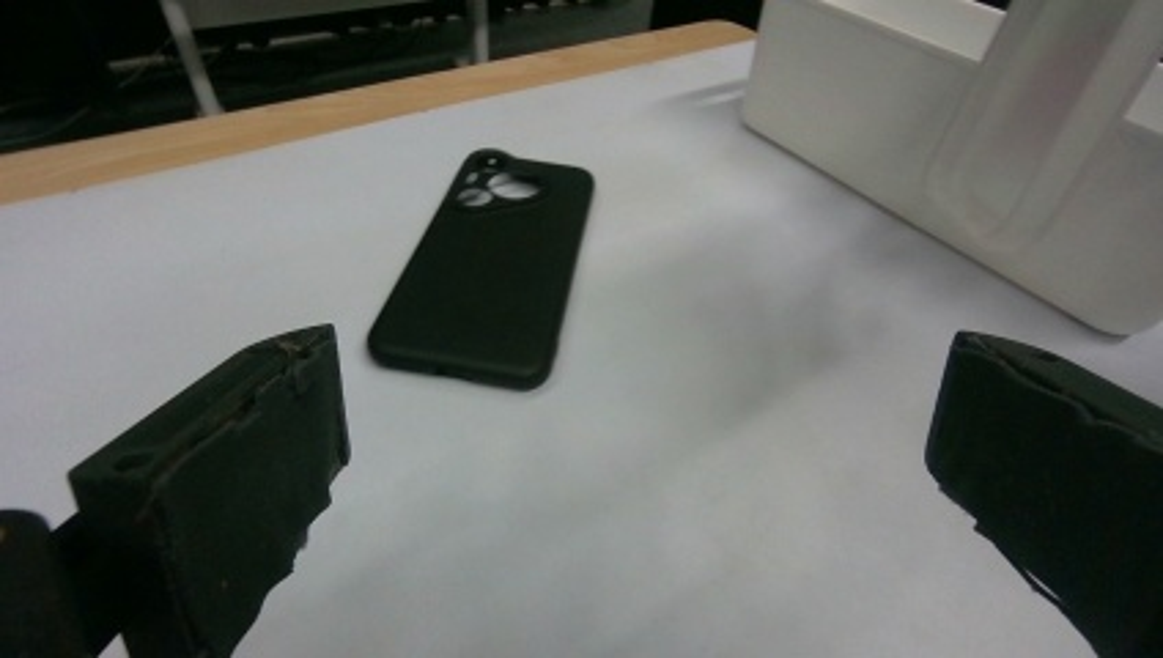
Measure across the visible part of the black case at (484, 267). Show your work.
Actual size ≈ 7.5 cm
Endpoints: (416, 251), (568, 287)
Apparent size = √((568 − 416)² + (287 − 251)²) = 156 px
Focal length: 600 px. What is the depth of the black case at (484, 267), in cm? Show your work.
Depth = focal length × actual size / apparent size = 600 × 7.5 / 156 = 28.8 cm
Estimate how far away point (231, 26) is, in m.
1.526
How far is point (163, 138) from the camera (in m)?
0.390
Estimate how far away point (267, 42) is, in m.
1.845
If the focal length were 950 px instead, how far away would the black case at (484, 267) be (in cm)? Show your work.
Depth = focal length × actual size / apparent size = 950 × 7.5 / 156 = 45.7 cm
